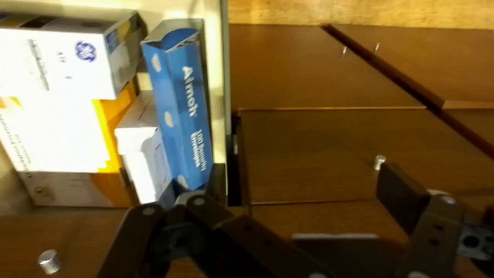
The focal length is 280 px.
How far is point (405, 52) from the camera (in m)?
0.83
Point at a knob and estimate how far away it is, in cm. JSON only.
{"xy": [48, 262], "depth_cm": 23.4}
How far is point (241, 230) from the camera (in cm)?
9.1
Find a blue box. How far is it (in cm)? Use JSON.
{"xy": [181, 104], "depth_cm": 28.9}
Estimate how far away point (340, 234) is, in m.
0.28
